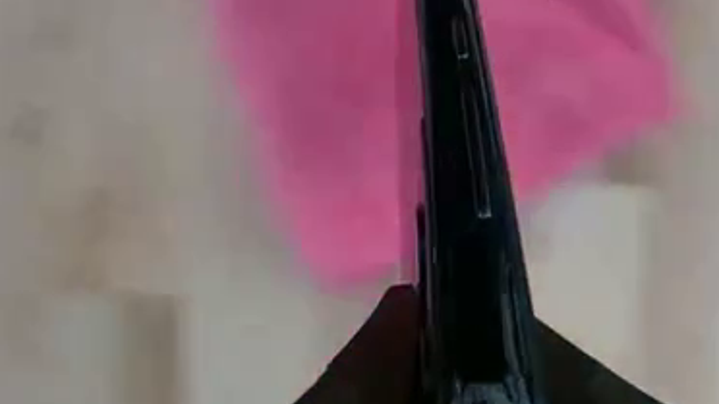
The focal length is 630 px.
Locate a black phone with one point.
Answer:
(451, 229)

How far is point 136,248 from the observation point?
21.1 centimetres

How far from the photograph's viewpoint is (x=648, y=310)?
22.8 centimetres

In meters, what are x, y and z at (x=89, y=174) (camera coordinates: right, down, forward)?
(-0.092, -0.009, 0.218)

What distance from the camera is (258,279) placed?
0.21m

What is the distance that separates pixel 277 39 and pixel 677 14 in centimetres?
16.1

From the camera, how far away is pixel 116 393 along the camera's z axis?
207 millimetres

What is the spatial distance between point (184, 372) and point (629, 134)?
0.18 meters

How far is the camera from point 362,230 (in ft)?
0.71

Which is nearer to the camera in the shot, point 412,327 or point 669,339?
point 412,327

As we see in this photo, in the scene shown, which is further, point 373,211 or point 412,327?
point 373,211

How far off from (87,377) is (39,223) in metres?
0.05

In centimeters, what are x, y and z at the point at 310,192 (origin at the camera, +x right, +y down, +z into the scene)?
(-1.6, -0.3, 21.6)

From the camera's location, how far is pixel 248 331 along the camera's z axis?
212 millimetres

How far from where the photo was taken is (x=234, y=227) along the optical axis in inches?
8.49

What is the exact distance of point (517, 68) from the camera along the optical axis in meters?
0.22

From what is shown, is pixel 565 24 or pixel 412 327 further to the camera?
pixel 565 24
